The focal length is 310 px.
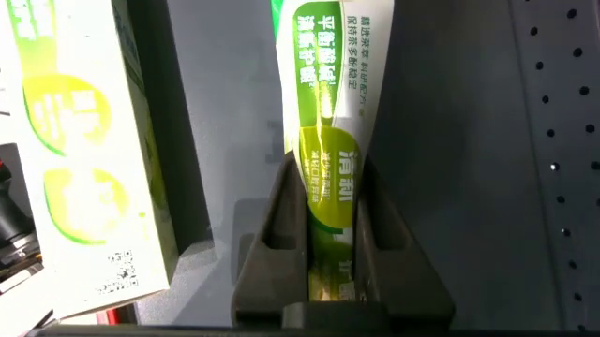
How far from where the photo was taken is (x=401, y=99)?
0.696 ft

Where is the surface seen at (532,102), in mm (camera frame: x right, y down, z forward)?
(179, -53, 231)

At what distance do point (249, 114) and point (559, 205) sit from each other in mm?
234

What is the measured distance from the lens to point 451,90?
0.22 metres

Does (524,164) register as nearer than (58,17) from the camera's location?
No

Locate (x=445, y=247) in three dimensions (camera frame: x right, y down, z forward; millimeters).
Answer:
(104, 54, 215)

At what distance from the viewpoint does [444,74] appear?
22.3 centimetres

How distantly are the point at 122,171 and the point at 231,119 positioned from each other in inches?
2.89

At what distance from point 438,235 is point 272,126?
0.14m

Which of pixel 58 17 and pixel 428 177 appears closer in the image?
pixel 58 17

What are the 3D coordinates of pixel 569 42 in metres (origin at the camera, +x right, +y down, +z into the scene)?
(0.185, -0.088, 0.206)

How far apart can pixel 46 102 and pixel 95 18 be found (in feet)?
0.11

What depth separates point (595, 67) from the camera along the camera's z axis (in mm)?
198

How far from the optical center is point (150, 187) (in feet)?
0.39

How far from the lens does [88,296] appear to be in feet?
0.35

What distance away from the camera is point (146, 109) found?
5.89 inches

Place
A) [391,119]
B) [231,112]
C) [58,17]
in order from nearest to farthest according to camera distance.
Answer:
[58,17] → [231,112] → [391,119]

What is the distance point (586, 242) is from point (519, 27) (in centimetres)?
16.4

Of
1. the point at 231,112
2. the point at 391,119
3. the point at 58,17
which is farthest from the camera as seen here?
the point at 391,119

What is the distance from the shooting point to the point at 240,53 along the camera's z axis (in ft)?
0.58

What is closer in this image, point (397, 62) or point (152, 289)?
point (152, 289)

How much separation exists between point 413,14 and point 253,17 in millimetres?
117

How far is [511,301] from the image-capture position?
0.760ft
